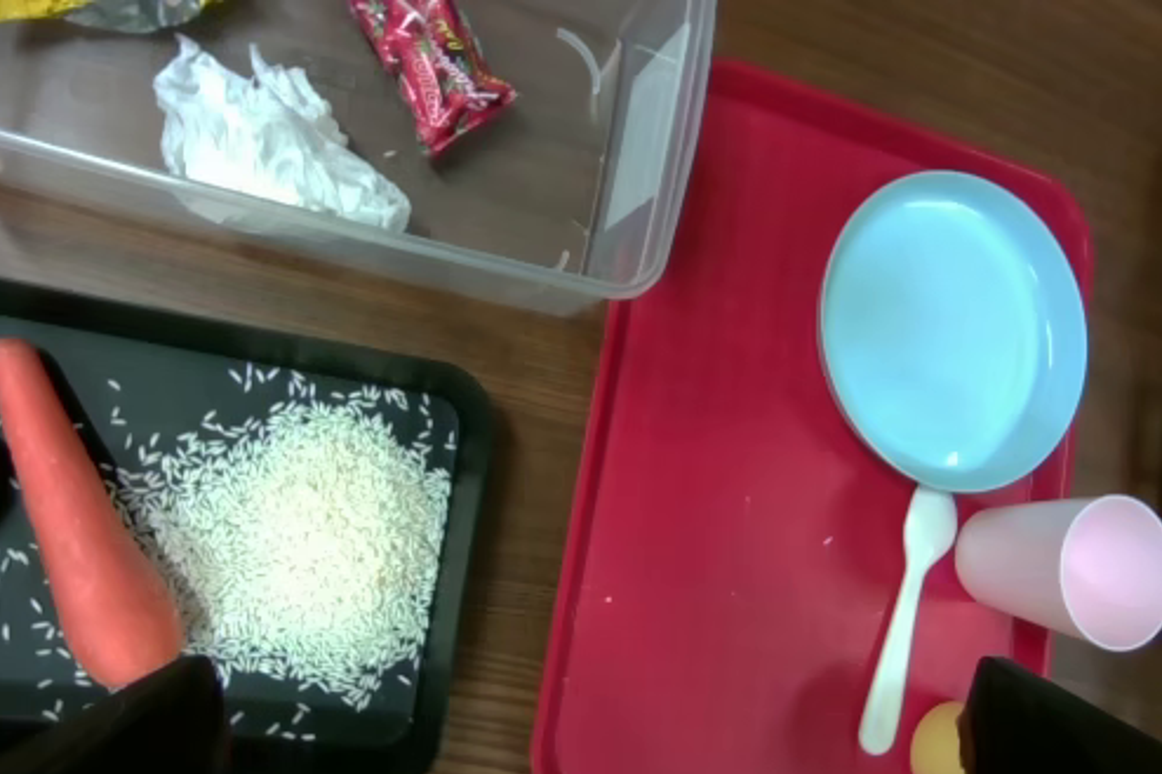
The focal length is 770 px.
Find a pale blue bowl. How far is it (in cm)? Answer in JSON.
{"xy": [953, 316], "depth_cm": 45.2}
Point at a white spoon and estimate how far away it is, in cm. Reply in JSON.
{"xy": [932, 509], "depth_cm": 43.5}
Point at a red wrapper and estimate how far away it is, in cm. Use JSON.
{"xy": [419, 34], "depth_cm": 35.0}
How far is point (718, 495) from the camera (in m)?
0.406
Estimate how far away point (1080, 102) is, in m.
0.500
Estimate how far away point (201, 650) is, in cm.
33.0
